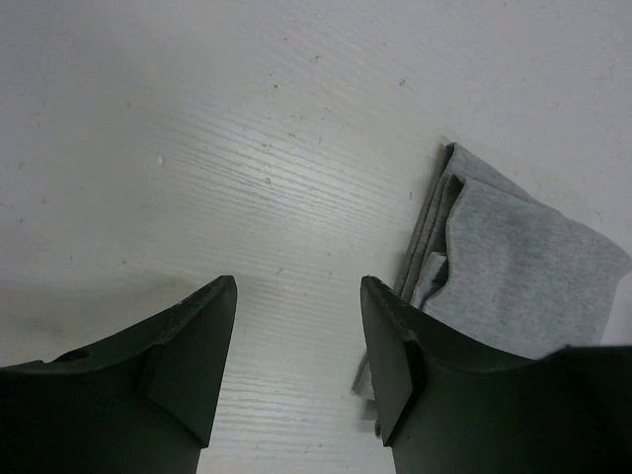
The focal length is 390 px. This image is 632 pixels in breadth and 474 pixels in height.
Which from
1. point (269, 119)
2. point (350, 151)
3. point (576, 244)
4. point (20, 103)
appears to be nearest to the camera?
point (20, 103)

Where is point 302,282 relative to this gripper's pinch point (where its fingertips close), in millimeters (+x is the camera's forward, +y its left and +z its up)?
(51, -2, -4)

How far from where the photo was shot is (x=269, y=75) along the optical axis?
18.4 cm

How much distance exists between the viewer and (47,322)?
0.497ft

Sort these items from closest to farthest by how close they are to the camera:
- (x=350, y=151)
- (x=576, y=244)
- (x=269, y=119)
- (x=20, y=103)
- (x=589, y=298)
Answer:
(x=20, y=103)
(x=269, y=119)
(x=350, y=151)
(x=576, y=244)
(x=589, y=298)

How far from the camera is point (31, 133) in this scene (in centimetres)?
14.5

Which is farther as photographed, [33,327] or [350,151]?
[350,151]

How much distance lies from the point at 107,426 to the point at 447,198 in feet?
0.699

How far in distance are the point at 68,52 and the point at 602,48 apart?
37.1 centimetres

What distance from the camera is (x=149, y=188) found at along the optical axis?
165 mm

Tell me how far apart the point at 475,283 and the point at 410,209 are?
0.208ft

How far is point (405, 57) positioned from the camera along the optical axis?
8.62 inches

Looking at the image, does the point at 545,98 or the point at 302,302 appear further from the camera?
the point at 545,98

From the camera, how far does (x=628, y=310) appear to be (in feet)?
1.158

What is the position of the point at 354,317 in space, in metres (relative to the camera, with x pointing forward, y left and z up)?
(0.216, -0.025, -0.042)

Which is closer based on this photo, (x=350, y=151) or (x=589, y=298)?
(x=350, y=151)

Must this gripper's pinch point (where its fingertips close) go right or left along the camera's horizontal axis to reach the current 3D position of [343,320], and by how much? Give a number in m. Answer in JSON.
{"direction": "right", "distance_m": 0.024}

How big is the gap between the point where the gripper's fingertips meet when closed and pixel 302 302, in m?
0.054

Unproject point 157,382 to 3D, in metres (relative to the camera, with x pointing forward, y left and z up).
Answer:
(0.077, 0.031, -0.028)

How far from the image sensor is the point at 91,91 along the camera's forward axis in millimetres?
153

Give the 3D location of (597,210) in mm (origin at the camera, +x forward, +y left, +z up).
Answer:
(317, -241, 26)

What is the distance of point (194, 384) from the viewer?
0.101 metres

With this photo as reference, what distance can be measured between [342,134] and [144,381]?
0.164 m

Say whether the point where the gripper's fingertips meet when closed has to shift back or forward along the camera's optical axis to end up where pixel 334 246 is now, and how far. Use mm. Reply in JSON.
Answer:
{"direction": "forward", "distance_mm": 57}

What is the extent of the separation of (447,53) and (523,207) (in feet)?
0.348

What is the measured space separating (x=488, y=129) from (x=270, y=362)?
20.2 cm

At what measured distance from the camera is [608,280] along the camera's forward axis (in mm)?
288
